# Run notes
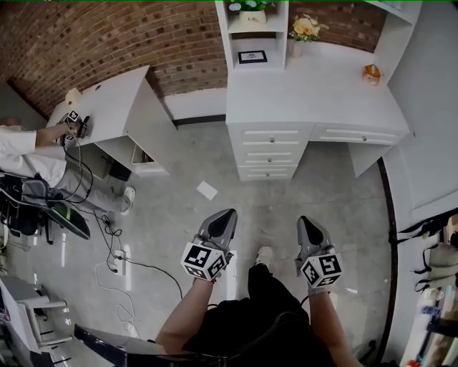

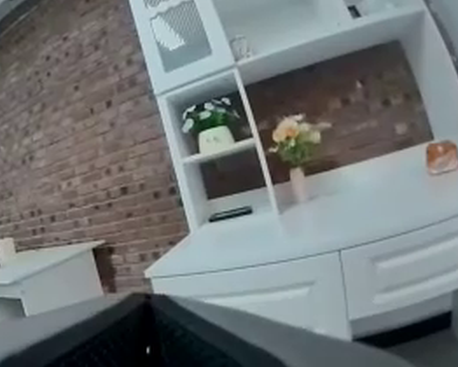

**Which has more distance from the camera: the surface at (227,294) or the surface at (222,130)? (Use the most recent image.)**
surface at (222,130)

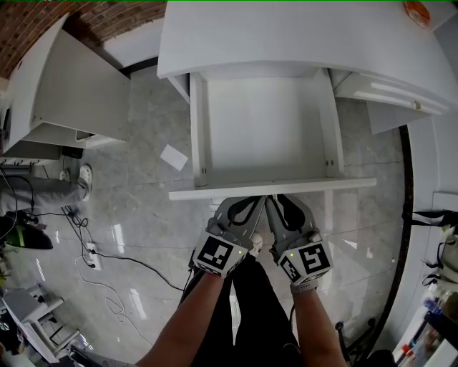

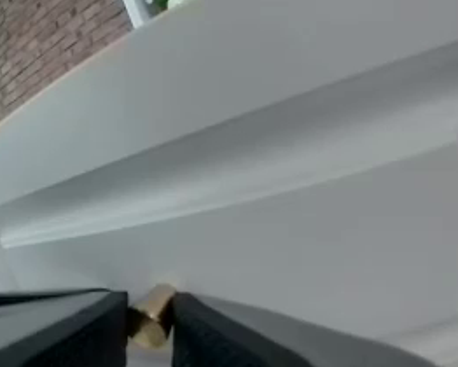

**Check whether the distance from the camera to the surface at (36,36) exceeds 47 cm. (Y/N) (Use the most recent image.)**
Y

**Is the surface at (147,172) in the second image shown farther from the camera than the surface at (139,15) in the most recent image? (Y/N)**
Y

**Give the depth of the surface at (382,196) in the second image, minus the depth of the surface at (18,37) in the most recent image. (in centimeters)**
-23.1

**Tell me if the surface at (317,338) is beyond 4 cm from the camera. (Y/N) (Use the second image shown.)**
Y

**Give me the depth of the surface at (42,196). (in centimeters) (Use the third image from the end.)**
132.7

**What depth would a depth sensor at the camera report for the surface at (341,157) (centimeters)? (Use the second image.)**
112.5

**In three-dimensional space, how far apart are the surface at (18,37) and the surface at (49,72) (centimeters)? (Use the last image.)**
33.5

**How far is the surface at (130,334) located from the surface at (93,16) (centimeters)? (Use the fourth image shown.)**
125.7

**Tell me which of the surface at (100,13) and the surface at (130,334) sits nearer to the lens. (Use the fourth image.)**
surface at (130,334)

